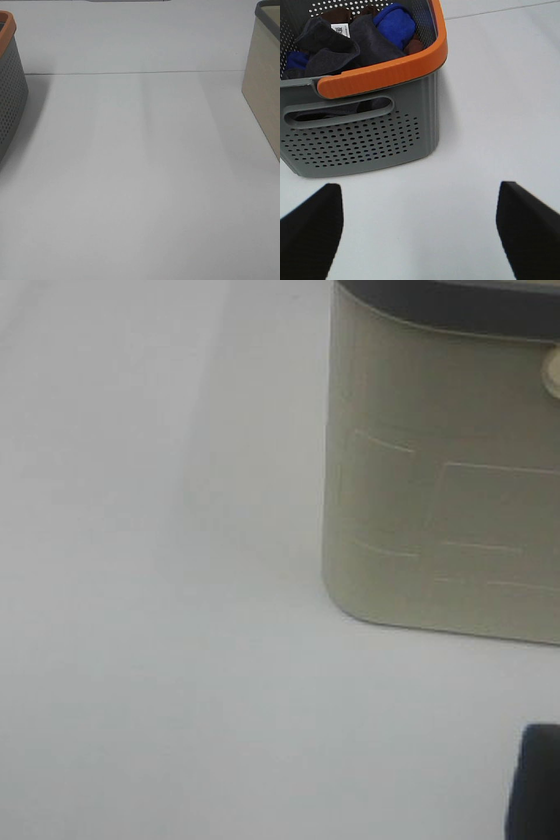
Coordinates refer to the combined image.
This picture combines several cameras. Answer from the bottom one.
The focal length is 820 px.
(1) Along the approach direction, how far must the gripper still advance to reach the beige basket seen at 534,515 in inches?
Solution: 9.0in
(2) How far apart sideways are the gripper tips and the beige basket seen at 534,515, and in what direction in inches?
Solution: 5.1in right
